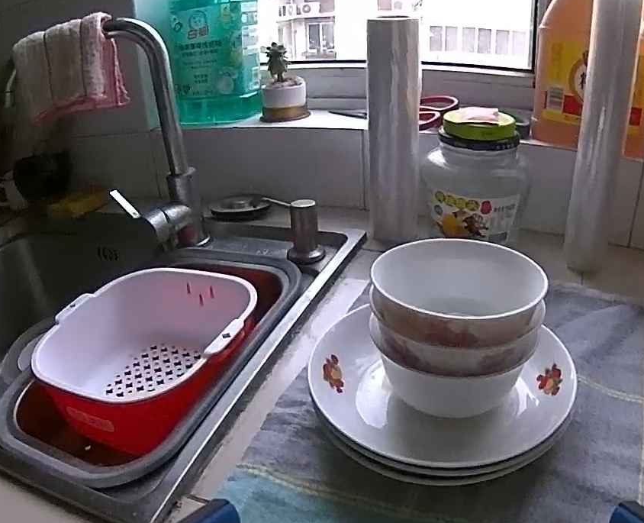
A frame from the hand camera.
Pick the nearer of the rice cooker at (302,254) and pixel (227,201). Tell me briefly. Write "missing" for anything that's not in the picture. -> missing
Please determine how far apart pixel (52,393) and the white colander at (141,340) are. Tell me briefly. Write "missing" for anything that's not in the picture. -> About 0.158 m apart.
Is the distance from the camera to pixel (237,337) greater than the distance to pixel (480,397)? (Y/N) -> Y.
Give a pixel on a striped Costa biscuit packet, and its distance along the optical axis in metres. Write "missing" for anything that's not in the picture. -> missing
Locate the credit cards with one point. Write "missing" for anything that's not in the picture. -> missing
